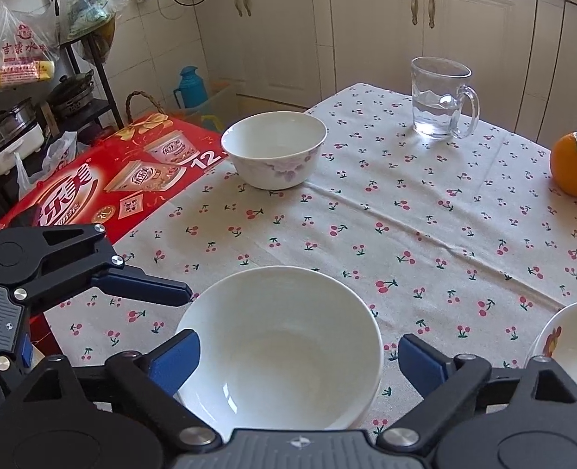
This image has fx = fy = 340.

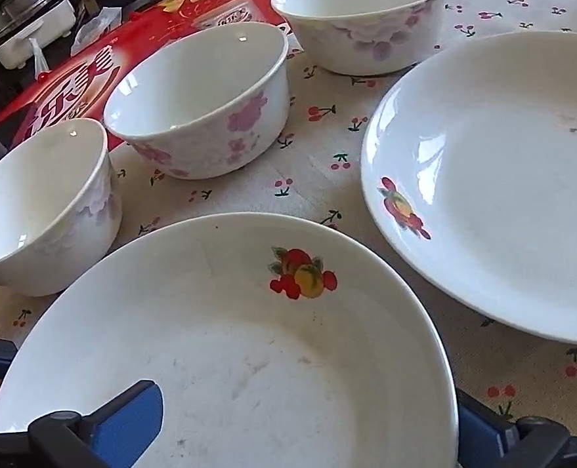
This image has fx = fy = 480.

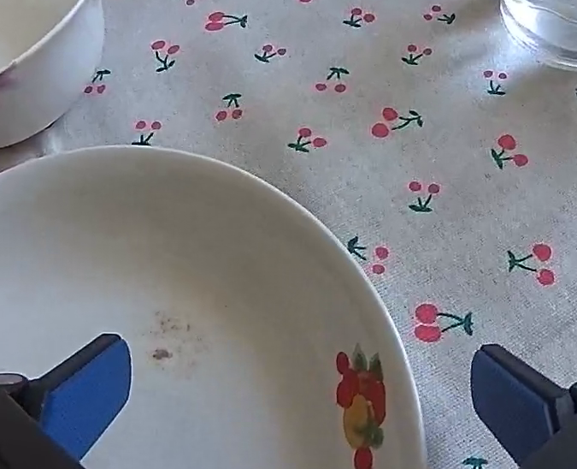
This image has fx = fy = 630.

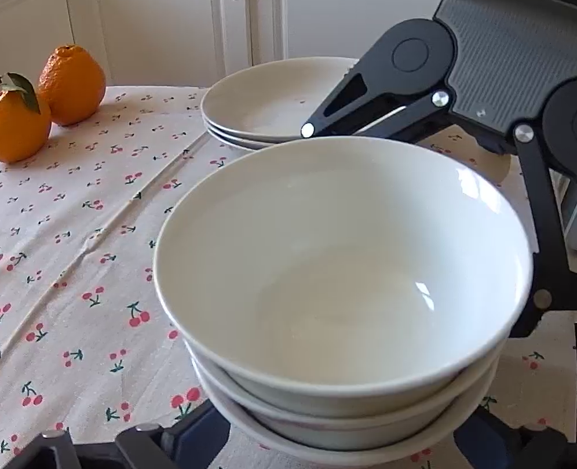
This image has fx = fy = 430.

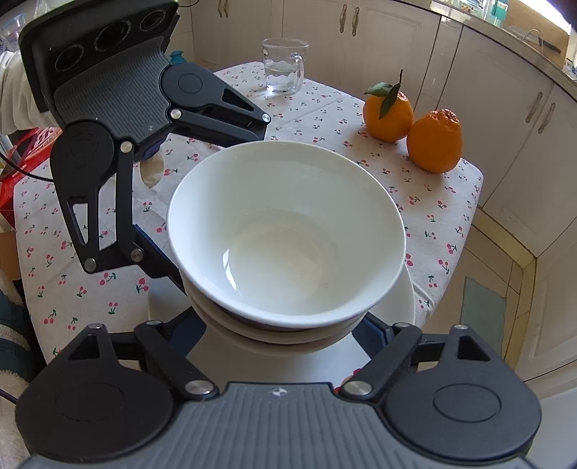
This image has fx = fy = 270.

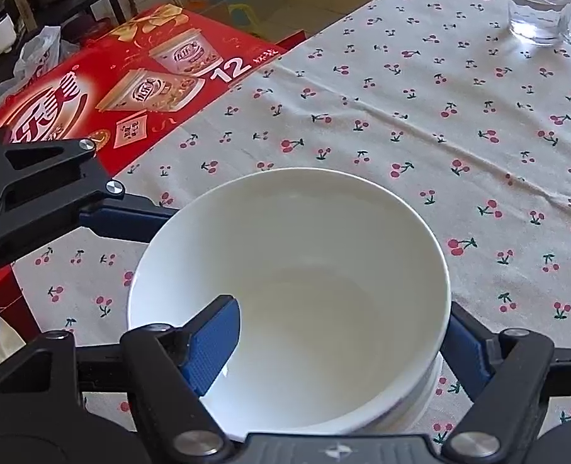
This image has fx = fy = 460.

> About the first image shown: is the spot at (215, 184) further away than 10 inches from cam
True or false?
True.
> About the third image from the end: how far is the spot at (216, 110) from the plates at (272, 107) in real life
Approximately 2.7 inches.
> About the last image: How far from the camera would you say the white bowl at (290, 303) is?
Approximately 7.1 inches.
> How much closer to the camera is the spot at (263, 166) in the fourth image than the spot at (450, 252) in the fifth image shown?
3.6 inches.
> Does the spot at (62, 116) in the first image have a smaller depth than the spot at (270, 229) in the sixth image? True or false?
False.
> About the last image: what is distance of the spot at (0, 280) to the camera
Approximately 14.7 inches.
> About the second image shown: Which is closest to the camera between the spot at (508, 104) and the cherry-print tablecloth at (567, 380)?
The cherry-print tablecloth at (567, 380).
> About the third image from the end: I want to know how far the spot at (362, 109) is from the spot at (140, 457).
Approximately 6.7 inches.
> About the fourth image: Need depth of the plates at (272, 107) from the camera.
Approximately 15.5 inches.
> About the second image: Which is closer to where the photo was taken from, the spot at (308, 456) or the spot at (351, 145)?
The spot at (308, 456).
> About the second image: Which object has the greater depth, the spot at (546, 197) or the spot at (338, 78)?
The spot at (338, 78).
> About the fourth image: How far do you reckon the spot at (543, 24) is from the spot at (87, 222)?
Approximately 11.9 inches.
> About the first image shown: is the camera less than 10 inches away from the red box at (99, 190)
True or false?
False.
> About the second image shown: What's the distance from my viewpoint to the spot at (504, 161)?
Approximately 8.7 inches.
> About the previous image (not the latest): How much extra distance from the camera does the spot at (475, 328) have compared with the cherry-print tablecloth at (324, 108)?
Approximately 13.2 inches.
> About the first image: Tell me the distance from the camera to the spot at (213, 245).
Approximately 13.0 inches.
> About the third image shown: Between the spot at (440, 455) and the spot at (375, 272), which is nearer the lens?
The spot at (440, 455).
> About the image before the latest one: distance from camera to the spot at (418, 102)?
Approximately 34.6 inches.
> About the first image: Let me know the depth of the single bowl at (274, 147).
Approximately 15.8 inches.
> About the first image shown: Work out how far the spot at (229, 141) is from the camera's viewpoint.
Approximately 14.4 inches.
